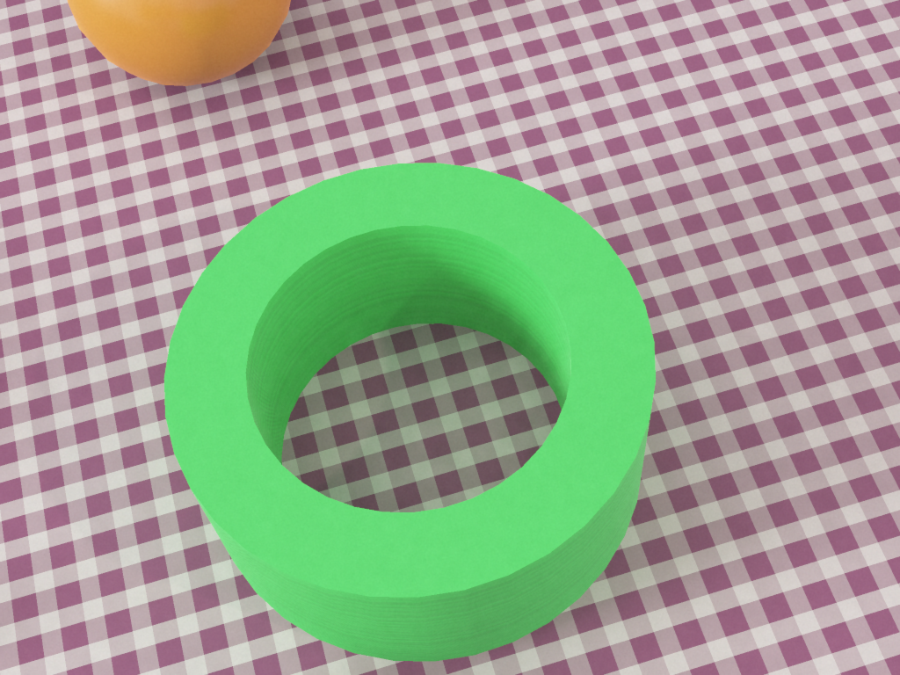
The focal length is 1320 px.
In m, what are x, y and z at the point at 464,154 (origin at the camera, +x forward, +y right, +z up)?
(0.396, 0.004, 0.055)

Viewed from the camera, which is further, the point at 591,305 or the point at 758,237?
the point at 758,237

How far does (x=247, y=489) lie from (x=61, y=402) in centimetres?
9.4

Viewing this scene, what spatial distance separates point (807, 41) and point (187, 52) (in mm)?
189

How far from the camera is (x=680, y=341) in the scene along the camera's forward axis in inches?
14.17

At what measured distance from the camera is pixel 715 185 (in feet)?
1.263

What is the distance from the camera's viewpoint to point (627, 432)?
0.295 meters

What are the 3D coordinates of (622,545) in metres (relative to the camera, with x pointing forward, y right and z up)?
(0.332, 0.043, -0.052)

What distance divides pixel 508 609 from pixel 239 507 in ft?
0.213

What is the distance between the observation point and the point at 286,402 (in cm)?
35.1

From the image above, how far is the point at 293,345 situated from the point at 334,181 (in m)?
0.044

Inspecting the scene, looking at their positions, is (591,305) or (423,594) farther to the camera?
(591,305)

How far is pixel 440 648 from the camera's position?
0.312 m

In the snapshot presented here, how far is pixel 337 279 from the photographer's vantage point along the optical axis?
0.337 metres

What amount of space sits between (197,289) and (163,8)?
0.095 meters

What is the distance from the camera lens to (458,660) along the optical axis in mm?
320

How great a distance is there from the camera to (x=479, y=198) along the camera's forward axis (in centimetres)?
32.9

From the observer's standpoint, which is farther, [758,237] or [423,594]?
[758,237]

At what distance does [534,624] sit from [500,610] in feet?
0.078

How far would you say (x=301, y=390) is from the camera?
359 mm

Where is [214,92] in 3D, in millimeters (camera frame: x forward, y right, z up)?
(414, -74, 77)

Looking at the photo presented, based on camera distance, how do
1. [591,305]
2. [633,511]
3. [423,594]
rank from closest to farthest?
[423,594], [591,305], [633,511]

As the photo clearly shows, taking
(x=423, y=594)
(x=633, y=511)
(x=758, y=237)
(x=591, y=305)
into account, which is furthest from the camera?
(x=758, y=237)
